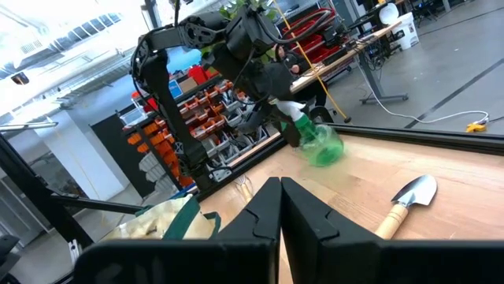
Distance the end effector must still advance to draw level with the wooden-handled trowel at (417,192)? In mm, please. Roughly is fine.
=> Something like 191 mm.
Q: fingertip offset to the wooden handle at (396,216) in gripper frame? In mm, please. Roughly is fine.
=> Shift 162 mm right, 133 mm down and 161 mm forward.
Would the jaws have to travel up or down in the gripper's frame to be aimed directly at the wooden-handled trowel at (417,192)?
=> To aim directly at the wooden-handled trowel at (417,192), the end effector must shift, in its own frame, down.
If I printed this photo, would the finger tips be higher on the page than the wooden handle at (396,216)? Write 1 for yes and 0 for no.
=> 1.
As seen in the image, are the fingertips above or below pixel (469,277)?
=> In the image, the fingertips are above pixel (469,277).
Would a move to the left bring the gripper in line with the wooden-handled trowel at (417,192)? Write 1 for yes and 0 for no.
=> 0
